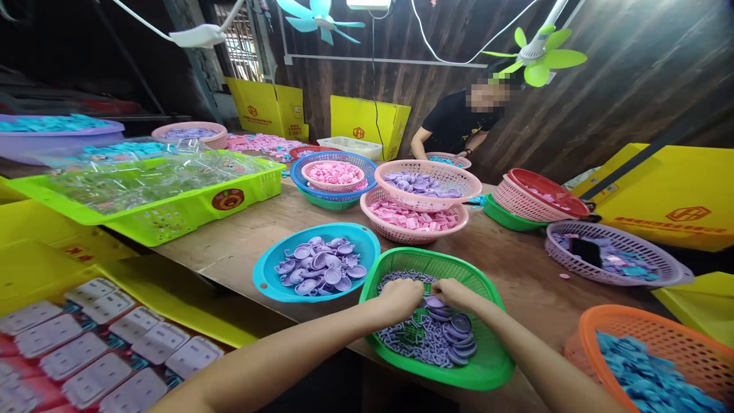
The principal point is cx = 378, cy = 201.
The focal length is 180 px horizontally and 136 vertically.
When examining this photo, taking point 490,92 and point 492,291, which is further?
point 490,92

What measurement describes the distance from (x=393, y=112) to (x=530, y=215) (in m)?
1.49

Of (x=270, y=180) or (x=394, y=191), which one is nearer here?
(x=394, y=191)

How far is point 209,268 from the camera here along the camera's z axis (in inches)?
17.82

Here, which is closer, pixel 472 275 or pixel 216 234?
pixel 472 275

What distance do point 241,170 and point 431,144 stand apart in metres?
1.17

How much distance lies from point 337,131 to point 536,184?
1893 mm

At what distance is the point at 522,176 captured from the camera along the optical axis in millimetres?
853

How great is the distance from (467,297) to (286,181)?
0.91 metres

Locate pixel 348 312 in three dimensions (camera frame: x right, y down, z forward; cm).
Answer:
(-4.4, 21.3, 26.3)

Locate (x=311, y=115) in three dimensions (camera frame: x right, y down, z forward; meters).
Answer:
(-0.943, -1.625, 2.527)

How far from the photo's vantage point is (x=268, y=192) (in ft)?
2.38

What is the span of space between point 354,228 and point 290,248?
178mm

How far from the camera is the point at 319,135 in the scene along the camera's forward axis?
2.67 meters

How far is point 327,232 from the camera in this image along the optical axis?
539mm

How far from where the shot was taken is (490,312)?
29.4 cm

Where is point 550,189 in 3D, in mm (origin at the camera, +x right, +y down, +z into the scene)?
(771, -76, 814)

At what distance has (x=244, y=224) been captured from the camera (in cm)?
60.3

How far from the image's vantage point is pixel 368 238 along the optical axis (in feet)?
1.62

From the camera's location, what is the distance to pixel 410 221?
53.0 centimetres

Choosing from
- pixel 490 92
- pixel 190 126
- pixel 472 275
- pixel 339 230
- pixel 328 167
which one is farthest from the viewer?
pixel 190 126

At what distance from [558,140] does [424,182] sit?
178.2cm

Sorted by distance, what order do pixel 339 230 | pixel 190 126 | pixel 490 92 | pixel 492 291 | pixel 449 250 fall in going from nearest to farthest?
pixel 492 291
pixel 339 230
pixel 449 250
pixel 490 92
pixel 190 126
